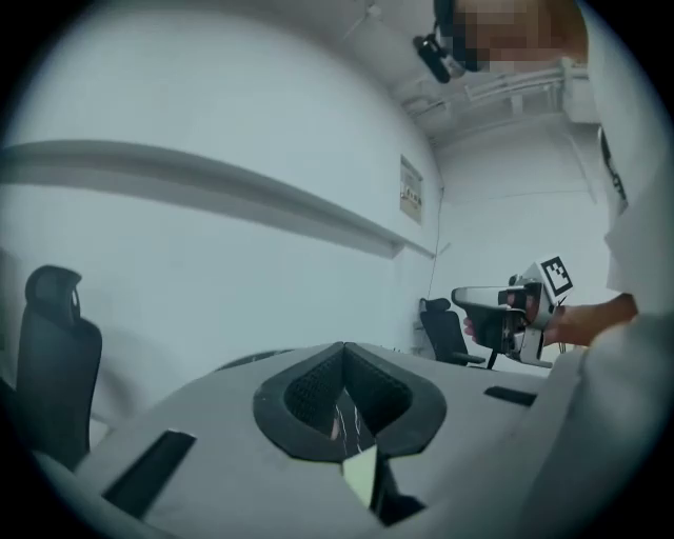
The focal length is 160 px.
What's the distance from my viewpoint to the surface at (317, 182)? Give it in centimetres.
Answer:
69.0cm
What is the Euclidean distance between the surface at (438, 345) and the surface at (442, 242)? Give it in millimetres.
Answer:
1107mm
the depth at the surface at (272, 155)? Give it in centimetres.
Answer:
55.0cm
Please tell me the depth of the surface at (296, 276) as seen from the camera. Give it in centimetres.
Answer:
79.4cm
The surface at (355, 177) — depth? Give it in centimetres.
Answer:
83.3cm
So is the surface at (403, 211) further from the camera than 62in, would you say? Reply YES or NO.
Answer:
NO
